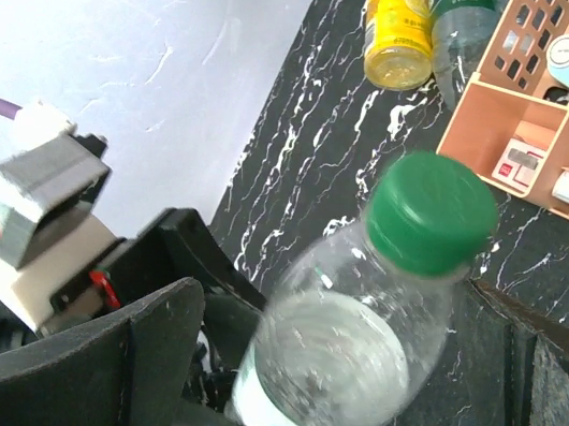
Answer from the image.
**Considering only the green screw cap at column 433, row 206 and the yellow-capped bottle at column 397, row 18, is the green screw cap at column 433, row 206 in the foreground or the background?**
The foreground.

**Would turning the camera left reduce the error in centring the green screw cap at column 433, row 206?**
No.

